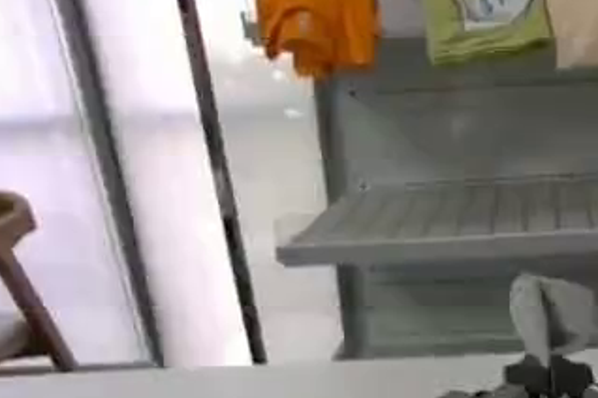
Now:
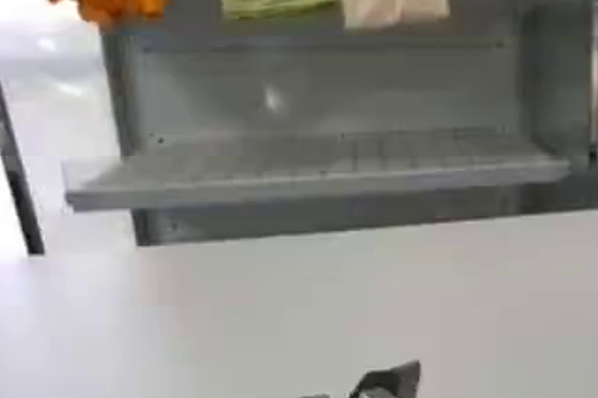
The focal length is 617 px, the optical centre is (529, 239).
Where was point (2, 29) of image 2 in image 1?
[235, 80]
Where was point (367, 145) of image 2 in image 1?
[570, 191]
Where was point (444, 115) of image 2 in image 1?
out of view
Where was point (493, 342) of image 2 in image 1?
out of view
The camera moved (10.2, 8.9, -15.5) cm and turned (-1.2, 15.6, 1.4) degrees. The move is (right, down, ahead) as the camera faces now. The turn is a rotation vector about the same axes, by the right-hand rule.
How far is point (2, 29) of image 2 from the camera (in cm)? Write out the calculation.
Match in image 1: (235, 80)
Lens distortion: too large to triangulate
Depth by eye ≈ 142.2 cm
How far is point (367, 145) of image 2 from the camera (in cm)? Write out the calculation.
Match in image 1: (570, 191)
Lens distortion: small
With the camera's turn undone = (570, 191) rotated by (1.2, -15.6, -1.4) degrees = (399, 178)
Parallax in y = 178 − 145 = 33 px
Pixels from centre = 178 − 239 = -61 px
Depth = (focal length × move down − pixels from centre × move ahead) ÷ parallax = (617 × 8.9 − (-61) × (-15.5)) ÷ 33 = (5491.3 − 945.5) ÷ 33 = 4545.8 ÷ 33 = 137.8 cm
